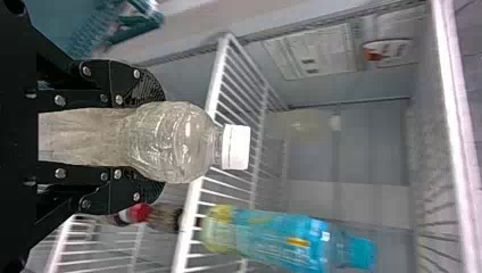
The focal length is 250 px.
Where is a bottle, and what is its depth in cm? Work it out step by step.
Pixel: (163, 139)
Opposite edges: (144, 105), (144, 174)
Apparent size = 174 − 105 = 69 px
Physical size ≈ 4.1 cm
Distance = focal length × physical size / apparent size = 250 × 4.1 / 69 = 14.9 cm
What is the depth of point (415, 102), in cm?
46.4
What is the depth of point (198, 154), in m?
0.152
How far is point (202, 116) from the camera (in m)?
0.157
